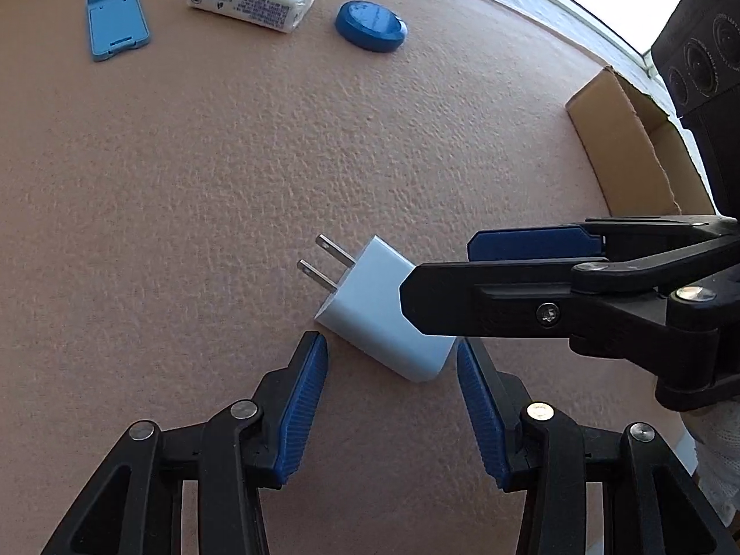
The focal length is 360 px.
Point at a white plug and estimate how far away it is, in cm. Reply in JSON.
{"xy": [359, 310], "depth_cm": 11.7}
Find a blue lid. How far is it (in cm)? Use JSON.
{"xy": [366, 24], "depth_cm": 20.2}
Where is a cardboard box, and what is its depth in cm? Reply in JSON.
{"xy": [644, 168], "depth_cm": 22.8}
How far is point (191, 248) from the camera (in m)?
0.121
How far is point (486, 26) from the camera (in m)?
0.311
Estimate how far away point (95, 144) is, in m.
0.114
